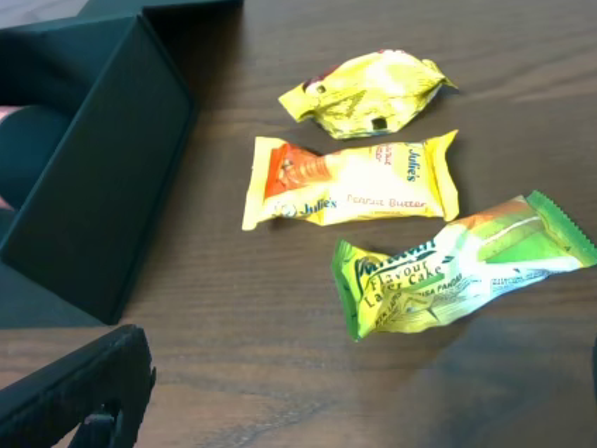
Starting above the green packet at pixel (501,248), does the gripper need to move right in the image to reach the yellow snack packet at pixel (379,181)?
No.

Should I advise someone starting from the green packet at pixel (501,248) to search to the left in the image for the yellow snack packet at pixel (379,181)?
Yes.

